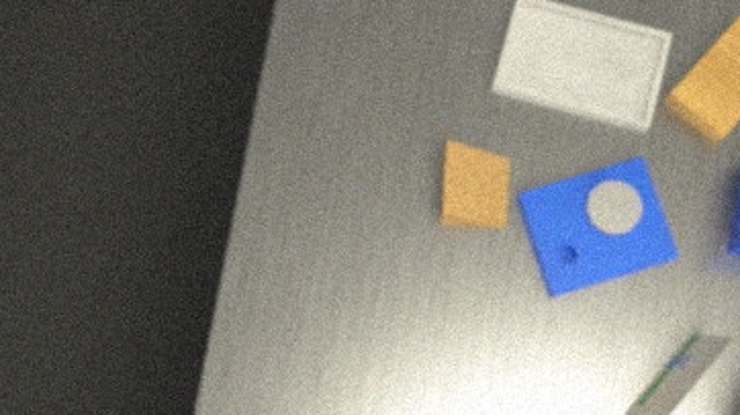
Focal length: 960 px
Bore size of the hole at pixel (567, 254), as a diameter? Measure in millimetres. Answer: 14
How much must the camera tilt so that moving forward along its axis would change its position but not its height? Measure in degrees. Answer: 76
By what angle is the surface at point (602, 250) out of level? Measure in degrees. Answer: 0
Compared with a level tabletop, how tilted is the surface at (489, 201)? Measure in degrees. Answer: 37
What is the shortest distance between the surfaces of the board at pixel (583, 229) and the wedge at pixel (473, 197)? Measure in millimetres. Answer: 6
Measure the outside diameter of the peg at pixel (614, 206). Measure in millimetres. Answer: 39
